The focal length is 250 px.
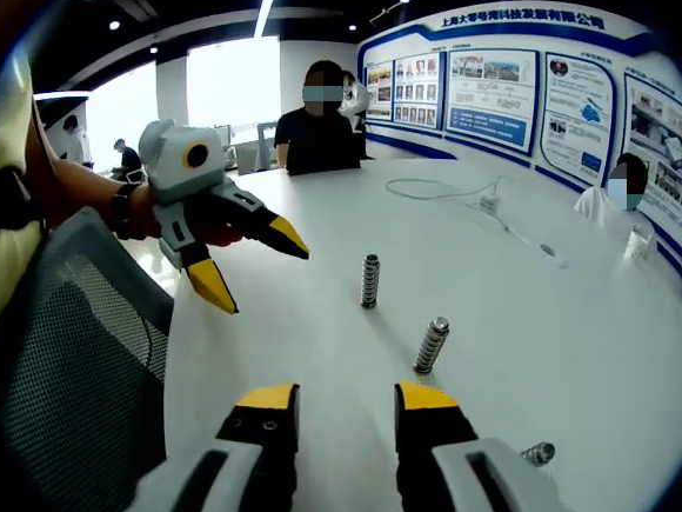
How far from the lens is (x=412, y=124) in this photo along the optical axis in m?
3.026

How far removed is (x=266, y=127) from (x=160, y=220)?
1497mm

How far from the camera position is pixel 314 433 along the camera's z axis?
0.139 m

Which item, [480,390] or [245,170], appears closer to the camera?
[480,390]

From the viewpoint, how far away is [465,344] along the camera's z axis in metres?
0.200

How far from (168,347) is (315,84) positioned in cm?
100.6

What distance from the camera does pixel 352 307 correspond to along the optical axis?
0.248 m

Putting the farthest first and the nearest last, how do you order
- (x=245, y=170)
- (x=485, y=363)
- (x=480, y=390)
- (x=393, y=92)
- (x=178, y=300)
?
1. (x=393, y=92)
2. (x=245, y=170)
3. (x=178, y=300)
4. (x=485, y=363)
5. (x=480, y=390)

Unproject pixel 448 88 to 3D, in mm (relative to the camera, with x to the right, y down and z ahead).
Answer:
(1212, -1947, 2188)

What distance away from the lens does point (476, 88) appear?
6.021 feet

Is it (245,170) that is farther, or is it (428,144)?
(428,144)

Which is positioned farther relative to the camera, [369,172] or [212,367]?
[369,172]

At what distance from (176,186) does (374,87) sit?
4.494 metres

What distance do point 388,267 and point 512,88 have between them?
243.1cm

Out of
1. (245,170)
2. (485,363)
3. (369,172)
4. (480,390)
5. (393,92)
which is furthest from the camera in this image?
(393,92)

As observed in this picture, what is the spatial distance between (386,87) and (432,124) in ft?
4.108

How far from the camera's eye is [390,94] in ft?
10.600

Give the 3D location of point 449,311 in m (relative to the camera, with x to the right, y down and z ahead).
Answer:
(0.114, 0.057, 0.238)

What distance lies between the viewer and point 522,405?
136 mm

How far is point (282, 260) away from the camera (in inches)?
12.67

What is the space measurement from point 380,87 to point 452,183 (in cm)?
381.0

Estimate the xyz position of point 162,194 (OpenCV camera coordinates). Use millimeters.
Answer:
(-159, -57, 175)

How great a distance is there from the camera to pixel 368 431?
0.461 ft
